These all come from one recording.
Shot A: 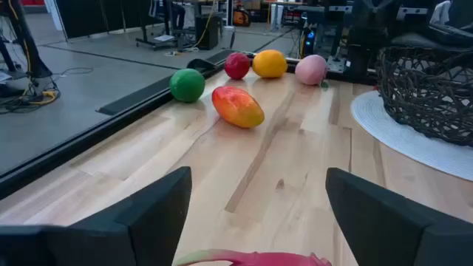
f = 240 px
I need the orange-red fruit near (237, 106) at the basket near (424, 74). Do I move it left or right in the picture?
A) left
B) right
B
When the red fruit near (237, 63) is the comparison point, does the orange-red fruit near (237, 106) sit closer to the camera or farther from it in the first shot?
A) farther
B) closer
B
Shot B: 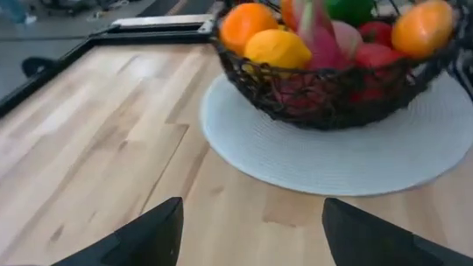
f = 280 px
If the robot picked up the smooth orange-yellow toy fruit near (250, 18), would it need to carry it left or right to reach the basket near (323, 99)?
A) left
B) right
B
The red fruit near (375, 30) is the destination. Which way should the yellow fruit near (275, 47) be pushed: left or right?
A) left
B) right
B
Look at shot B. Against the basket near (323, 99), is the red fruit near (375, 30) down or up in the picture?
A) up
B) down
A
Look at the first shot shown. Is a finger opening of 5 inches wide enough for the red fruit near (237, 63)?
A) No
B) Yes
B
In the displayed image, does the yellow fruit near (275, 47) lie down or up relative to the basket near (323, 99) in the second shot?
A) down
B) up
B
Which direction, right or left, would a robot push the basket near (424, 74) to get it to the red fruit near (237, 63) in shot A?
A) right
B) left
B
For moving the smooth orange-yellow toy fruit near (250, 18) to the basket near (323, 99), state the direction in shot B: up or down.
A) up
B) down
B
